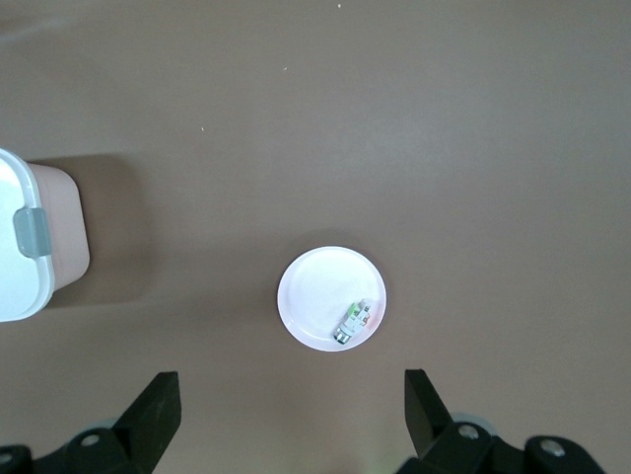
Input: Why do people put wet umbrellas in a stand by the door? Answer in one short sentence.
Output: It keeps the water from dripping all over the floor.
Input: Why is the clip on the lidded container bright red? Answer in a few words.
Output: It isn't red; it's grey-blue.
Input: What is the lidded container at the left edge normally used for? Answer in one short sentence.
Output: It is used for storing things such as food.
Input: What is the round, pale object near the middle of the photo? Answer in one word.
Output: Plate
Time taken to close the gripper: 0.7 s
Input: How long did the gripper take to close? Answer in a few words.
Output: 0.7 seconds
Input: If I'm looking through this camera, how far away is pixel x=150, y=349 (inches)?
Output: 27.0 inches
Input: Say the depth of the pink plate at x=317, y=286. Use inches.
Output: 25.9 inches
